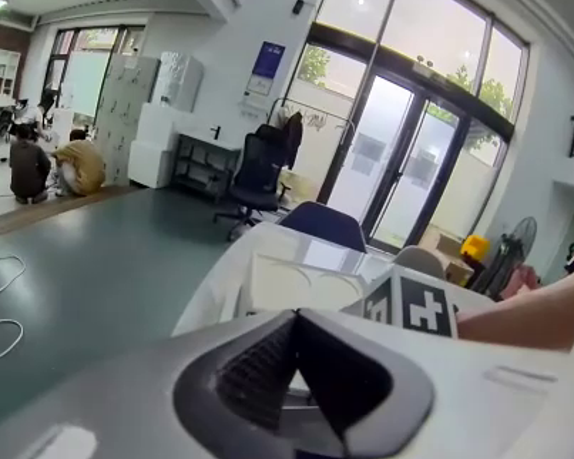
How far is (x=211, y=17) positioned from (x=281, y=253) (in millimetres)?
3272

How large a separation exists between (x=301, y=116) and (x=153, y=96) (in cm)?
185.2

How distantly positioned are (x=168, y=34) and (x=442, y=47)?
387.4 centimetres

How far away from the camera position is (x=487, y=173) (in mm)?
2481

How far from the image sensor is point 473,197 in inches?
103.55

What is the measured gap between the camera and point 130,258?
1291 mm

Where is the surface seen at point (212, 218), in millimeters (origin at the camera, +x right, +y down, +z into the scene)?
(-796, -107, 2232)

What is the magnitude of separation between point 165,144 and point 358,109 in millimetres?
2447

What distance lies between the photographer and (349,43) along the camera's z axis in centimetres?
211.9

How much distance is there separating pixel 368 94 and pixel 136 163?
3.110 m

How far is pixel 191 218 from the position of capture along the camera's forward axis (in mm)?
2069

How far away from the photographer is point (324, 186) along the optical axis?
2840 millimetres

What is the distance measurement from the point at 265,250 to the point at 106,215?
5.915ft

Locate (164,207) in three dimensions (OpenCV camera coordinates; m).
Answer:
(-1.292, -0.214, 2.073)

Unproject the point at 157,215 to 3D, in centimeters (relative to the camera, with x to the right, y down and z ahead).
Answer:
(-124.6, -11.1, 187.9)

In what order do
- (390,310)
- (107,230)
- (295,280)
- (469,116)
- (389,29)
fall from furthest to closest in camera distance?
(469,116)
(389,29)
(107,230)
(295,280)
(390,310)

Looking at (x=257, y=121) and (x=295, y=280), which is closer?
(x=295, y=280)

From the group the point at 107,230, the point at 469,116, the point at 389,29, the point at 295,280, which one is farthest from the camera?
the point at 469,116

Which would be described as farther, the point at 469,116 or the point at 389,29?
the point at 469,116

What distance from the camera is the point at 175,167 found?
237.8 cm

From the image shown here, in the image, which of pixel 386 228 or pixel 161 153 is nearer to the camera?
pixel 161 153

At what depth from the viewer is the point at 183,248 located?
163.5 centimetres

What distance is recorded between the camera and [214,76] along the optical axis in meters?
2.244
